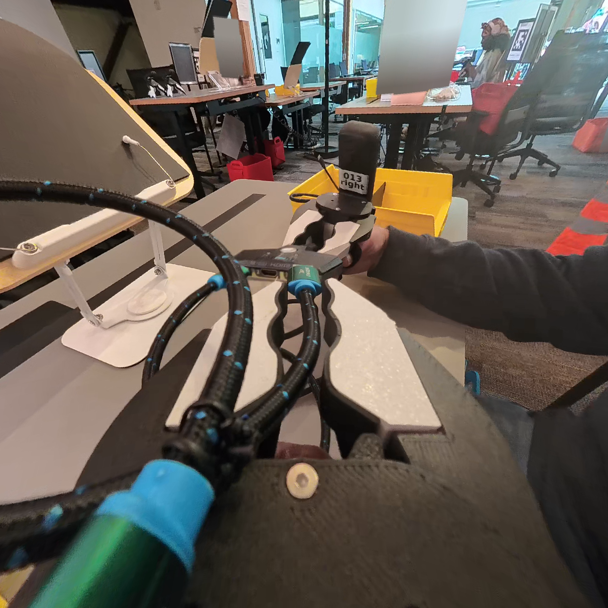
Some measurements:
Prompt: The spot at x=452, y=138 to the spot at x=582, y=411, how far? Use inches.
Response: 103.0

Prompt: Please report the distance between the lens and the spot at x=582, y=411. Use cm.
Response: 23.9

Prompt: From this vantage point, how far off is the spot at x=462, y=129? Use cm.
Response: 201.2

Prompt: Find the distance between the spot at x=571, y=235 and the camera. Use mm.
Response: 1063

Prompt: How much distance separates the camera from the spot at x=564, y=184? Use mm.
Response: 2457

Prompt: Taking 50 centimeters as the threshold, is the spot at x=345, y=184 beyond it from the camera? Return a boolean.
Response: False

